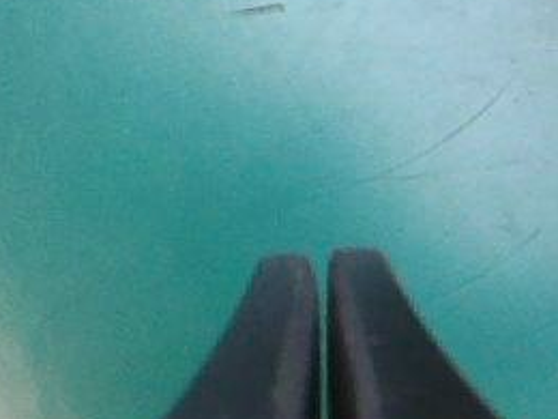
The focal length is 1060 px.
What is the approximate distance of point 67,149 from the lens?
198 millimetres

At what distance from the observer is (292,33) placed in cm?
19.5

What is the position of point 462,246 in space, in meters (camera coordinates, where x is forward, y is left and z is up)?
(0.198, -0.034, -0.007)

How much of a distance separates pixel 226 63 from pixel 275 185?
2.5 centimetres

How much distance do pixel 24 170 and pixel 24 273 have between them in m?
0.019

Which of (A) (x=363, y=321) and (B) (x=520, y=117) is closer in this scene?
(A) (x=363, y=321)

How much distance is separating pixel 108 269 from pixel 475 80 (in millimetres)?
76

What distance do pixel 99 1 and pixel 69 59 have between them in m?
0.012

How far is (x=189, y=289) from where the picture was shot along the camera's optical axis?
20.0 centimetres

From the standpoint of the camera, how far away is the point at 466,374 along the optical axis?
0.658 feet

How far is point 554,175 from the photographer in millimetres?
197

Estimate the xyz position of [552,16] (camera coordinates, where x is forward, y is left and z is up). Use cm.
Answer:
(19.4, -5.1, 3.6)

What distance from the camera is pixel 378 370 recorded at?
9.2cm

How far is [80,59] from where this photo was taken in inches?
7.74

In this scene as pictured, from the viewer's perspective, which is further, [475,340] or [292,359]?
[475,340]

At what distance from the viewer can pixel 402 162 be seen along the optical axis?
19.7 centimetres

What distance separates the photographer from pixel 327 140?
0.197 m

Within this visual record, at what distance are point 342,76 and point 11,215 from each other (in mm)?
66

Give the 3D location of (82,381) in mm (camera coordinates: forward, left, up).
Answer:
(202, 36, -31)

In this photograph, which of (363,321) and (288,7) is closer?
(363,321)
